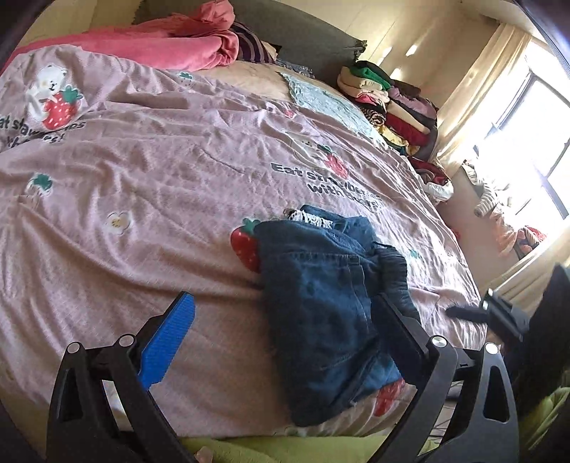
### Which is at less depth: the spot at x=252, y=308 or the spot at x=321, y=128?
Pretty sure it's the spot at x=252, y=308.

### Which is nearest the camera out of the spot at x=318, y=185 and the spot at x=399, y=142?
Should be the spot at x=318, y=185.

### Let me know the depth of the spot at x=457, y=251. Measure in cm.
About 49.6 centimetres.

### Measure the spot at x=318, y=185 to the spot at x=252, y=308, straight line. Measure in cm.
Close to 23.8 centimetres.

